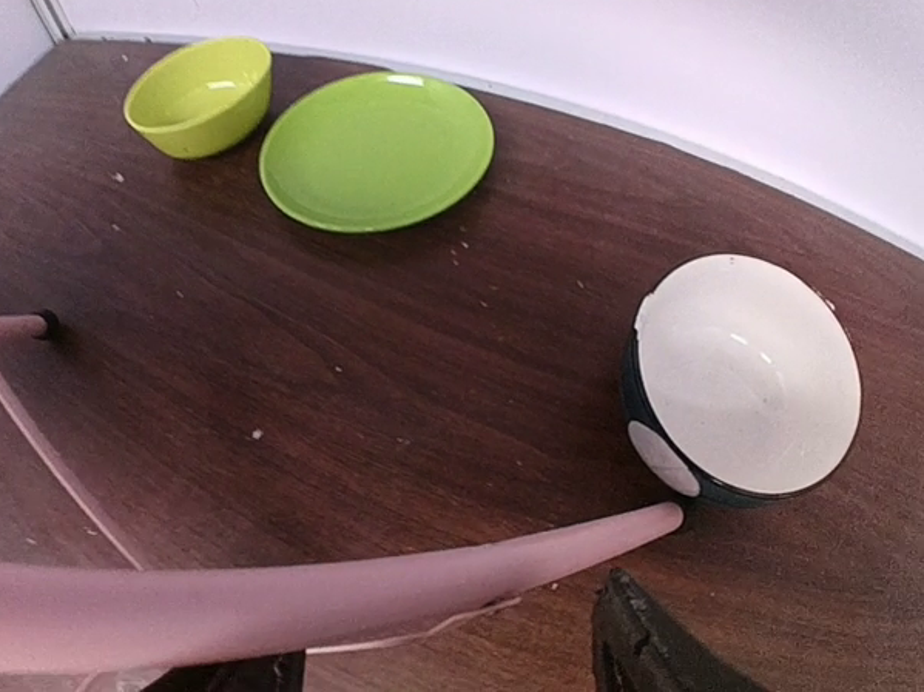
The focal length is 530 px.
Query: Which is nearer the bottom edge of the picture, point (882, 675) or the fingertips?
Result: point (882, 675)
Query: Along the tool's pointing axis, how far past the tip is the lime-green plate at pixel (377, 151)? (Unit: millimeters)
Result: approx. 285 mm
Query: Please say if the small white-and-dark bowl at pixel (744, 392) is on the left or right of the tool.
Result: right
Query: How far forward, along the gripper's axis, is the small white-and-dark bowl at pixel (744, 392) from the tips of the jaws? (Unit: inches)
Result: approx. 4.9 in
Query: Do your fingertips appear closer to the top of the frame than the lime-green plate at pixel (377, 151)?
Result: no
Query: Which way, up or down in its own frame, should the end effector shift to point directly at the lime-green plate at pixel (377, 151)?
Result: up
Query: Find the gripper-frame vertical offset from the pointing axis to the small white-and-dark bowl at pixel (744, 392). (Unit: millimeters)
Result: down: 33 mm
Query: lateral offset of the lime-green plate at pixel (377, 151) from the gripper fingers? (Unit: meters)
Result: left: 0.043 m
